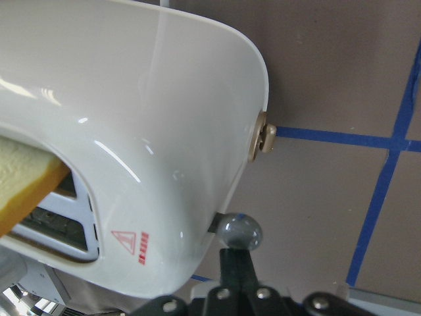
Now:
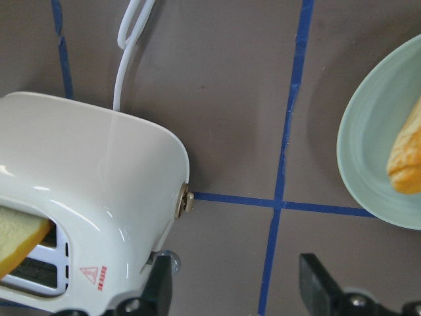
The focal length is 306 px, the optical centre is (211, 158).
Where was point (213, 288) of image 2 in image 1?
[289, 247]
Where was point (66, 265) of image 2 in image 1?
[94, 224]
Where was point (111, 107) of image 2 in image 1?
[157, 3]
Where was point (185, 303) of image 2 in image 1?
[253, 260]
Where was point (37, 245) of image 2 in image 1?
[51, 193]
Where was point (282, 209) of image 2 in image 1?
[402, 152]
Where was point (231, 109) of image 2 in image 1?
out of view
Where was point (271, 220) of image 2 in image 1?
[383, 168]
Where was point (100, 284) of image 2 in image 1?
[141, 256]
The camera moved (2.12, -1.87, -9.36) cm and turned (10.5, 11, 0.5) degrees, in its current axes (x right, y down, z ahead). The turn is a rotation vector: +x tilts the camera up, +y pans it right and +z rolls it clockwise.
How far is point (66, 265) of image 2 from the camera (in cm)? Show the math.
In image 1: (94, 224)
Lens distortion: small
With the camera's turn undone = (94, 224) rotated by (-10.5, -11, -0.5) degrees = (11, 298)
Parallax in x = 11 − 66 = -55 px
Pixels from centre = 11 − 211 = -200 px
Depth = (focal length × move right − pixels from centre × move ahead) ÷ parallax = (306 × 2.12 − (-200) × (-9.36)) ÷ (-55) = (648.72 − 1872) ÷ (-55) = -1223.28 ÷ (-55) = 22.2 cm
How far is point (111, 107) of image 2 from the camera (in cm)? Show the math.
In image 1: (157, 3)
Lens distortion: small
With the camera's turn undone = (157, 3) rotated by (-10.5, -11, -0.5) degrees = (99, 63)
Parallax in y = 63 − 107 = -44 px
Pixels from centre = 63 − 158 = -95 px
Depth = (focal length × move down − pixels from centre × move ahead) ÷ parallax = (306 × (-1.87) − (-95) × (-9.36)) ÷ (-44) = (-572.22 − 889.2) ÷ (-44) = -1461.42 ÷ (-44) = 33.2 cm
